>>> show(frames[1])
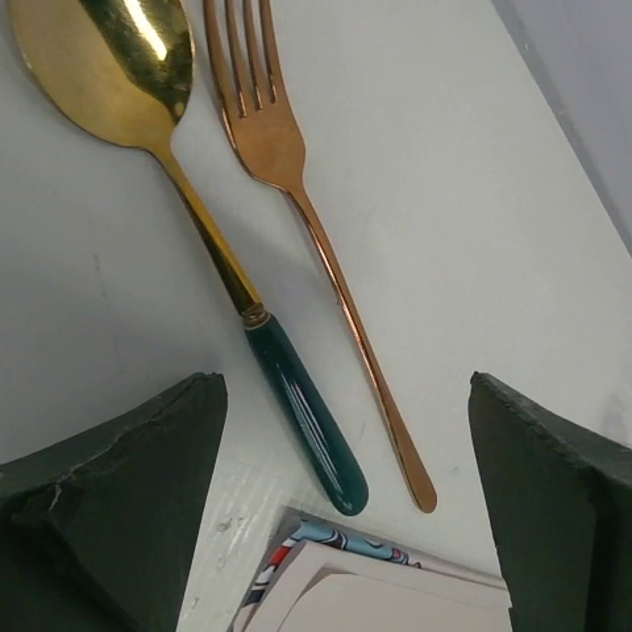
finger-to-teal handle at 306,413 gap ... 2.4 cm.
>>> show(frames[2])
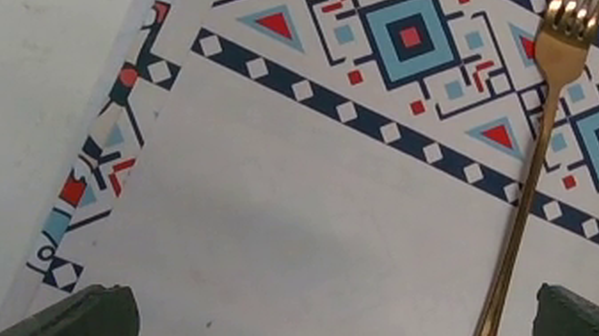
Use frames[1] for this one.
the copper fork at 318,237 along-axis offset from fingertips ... 4.5 cm.
